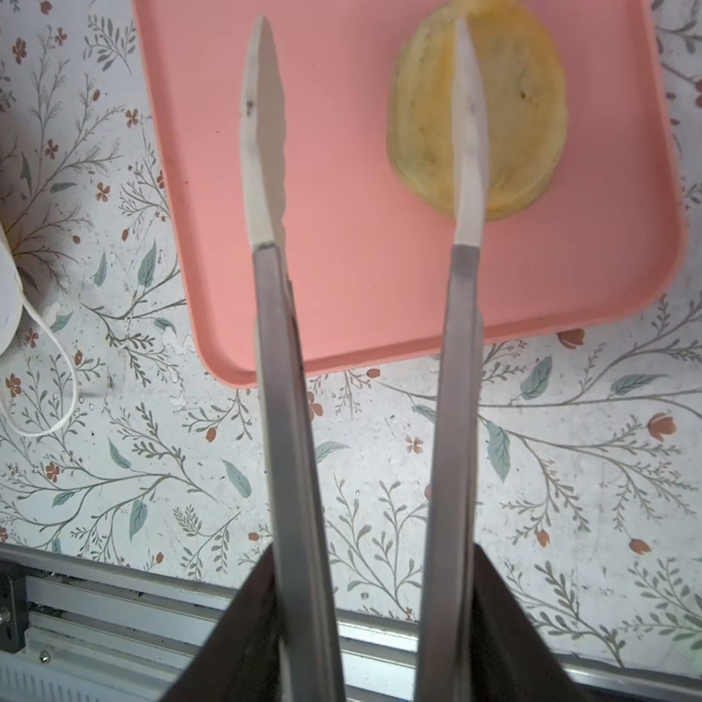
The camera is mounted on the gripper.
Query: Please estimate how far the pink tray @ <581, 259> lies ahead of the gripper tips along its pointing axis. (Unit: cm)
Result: roughly 12.5 centimetres
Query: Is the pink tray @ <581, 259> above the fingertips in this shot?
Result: yes
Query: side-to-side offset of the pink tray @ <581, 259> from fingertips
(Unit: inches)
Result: right 4.0 inches
